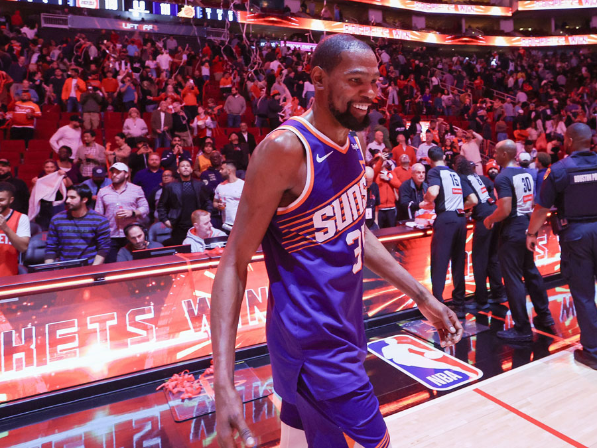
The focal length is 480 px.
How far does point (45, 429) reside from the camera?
332 centimetres

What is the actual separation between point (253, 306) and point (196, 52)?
16783 millimetres

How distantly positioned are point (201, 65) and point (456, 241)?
33.3 feet

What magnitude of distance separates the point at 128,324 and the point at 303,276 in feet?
8.97

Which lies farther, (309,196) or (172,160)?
(172,160)

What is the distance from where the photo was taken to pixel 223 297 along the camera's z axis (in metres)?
1.33

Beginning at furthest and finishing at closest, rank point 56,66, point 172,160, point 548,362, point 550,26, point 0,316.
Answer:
1. point 550,26
2. point 56,66
3. point 172,160
4. point 548,362
5. point 0,316

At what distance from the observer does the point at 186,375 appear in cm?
387

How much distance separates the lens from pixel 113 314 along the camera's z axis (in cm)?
369

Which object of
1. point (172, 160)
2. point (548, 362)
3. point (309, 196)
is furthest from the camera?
point (172, 160)

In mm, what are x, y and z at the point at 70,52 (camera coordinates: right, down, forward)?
(-5669, -4278, 12485)

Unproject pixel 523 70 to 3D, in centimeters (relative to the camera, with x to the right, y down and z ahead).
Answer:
(1001, -683, 2077)

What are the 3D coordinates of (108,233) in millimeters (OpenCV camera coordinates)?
(-1904, 101, 5002)

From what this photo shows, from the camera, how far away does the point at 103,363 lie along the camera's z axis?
3.73 metres

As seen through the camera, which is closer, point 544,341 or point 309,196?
point 309,196

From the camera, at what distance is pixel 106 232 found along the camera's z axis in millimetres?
4979

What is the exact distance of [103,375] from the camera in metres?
3.74

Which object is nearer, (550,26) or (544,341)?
(544,341)

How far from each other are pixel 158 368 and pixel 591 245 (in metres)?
3.61

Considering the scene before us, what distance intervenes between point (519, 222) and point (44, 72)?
10143mm

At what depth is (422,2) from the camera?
27.8m

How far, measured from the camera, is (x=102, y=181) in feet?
21.8

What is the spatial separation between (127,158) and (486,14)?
93.7ft
